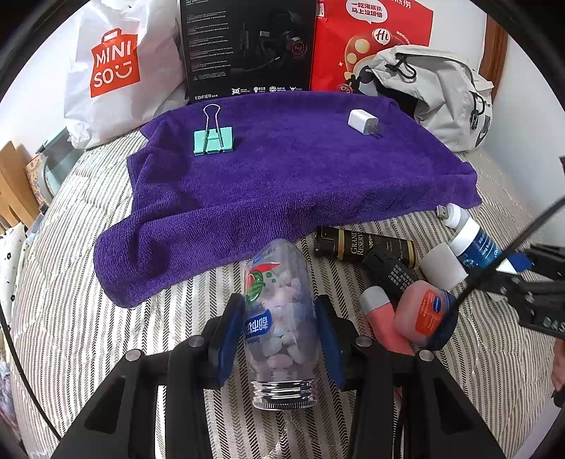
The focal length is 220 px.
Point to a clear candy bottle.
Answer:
(283, 318)

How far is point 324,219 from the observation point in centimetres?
14.2

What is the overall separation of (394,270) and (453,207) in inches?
4.34

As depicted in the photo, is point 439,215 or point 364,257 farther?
point 439,215

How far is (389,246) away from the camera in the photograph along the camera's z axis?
140 millimetres

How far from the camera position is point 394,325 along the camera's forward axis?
103 mm

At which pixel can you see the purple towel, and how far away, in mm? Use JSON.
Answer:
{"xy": [283, 177], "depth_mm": 184}

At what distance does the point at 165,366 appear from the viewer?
0.07 metres

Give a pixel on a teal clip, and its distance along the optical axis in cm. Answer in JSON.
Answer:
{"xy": [213, 140], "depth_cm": 19.9}

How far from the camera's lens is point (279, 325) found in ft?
0.29

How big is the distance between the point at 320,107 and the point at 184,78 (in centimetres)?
23.7

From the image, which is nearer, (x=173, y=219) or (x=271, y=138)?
(x=173, y=219)

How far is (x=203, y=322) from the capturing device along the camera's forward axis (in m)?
0.12

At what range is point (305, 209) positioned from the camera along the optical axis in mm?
129

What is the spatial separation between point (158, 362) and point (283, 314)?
58 millimetres

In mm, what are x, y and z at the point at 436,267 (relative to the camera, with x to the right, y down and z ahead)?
(107, 15, 119)

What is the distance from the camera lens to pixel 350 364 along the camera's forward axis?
0.219 ft

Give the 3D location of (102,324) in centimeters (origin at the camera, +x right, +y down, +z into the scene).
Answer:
(-12.7, 5.7, 11.0)

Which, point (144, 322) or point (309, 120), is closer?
point (144, 322)
